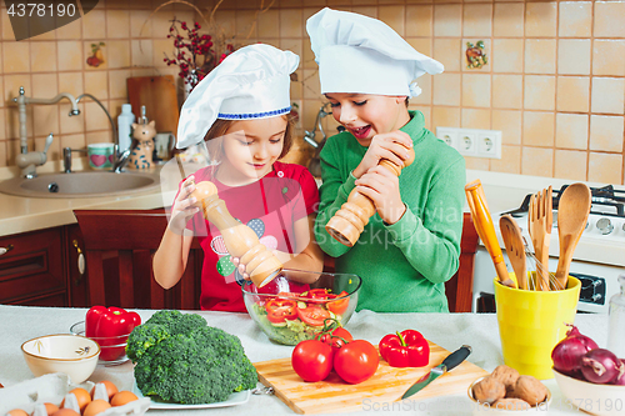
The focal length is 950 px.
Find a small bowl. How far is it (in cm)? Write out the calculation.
Position in the image: (300, 304)
Opposite edges: (249, 312), (358, 292)
Size in the image = sqrt((358 - 249)^2 + (312 - 292)^2) = 111 px
Real size ≈ 21.6 cm
Distance from the camera = focal length * real size / size in the image = 950 * 21.6 / 111 = 184.9 cm
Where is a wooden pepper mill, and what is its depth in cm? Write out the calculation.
Position in the image: (238, 236)
Opposite edges: (196, 184), (273, 279)
Size in the image = sqrt((273 - 196)^2 + (279 - 184)^2) = 122 px
Real size ≈ 22.8 cm
Distance from the camera = focal length * real size / size in the image = 950 * 22.8 / 122 = 177.5 cm
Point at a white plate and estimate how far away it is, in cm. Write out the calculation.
Position in the image: (220, 404)
Opposite edges: (139, 397), (249, 399)
Size in the image = sqrt((249 - 139)^2 + (399 - 397)^2) = 110 px
Real size ≈ 18.9 cm
Distance from the camera = focal length * real size / size in the image = 950 * 18.9 / 110 = 163.2 cm
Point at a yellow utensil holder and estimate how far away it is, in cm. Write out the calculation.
Position in the image: (534, 325)
Opposite edges: (518, 370), (569, 276)
Size in the image = sqrt((569 - 518)^2 + (370 - 276)^2) = 107 px
Real size ≈ 19.4 cm
Distance from the camera = focal length * real size / size in the image = 950 * 19.4 / 107 = 172.2 cm
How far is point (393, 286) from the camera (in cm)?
210.1
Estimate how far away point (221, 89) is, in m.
1.857
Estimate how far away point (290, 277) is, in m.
1.972
